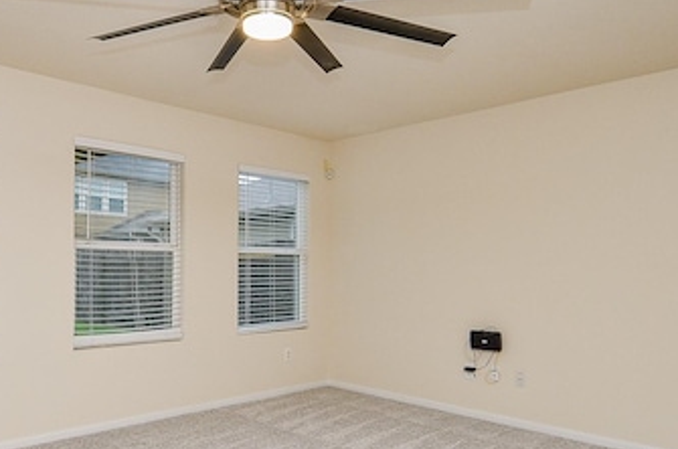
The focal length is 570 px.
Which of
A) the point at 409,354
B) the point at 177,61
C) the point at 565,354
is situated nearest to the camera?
the point at 177,61

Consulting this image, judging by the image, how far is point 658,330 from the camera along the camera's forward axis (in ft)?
12.7

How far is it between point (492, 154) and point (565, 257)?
101 cm

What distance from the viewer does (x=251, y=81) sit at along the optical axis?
4.01 meters

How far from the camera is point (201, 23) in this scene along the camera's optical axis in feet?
10.0

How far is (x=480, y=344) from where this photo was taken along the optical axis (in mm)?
4611

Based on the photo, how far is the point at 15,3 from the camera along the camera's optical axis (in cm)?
280

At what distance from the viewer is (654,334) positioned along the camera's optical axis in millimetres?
3890

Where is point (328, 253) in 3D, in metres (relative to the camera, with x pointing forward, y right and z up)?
(5.89, -0.13, -0.32)

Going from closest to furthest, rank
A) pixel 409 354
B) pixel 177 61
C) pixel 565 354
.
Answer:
1. pixel 177 61
2. pixel 565 354
3. pixel 409 354

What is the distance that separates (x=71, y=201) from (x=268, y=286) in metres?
2.06

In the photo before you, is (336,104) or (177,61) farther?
(336,104)

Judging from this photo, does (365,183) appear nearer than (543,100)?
No

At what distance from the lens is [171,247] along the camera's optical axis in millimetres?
4543

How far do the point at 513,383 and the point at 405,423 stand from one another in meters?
0.90

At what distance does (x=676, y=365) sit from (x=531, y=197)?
4.97 ft

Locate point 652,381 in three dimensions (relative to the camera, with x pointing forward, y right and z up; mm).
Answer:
(3863, 2054, -1052)

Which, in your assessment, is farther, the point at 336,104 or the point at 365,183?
the point at 365,183

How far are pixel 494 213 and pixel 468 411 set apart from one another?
1.64 m

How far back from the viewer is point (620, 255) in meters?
4.08

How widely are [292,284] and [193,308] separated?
50.2 inches

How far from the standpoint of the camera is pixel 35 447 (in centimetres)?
351

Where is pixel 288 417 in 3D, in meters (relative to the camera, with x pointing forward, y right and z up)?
(4.45, -0.42, -1.57)
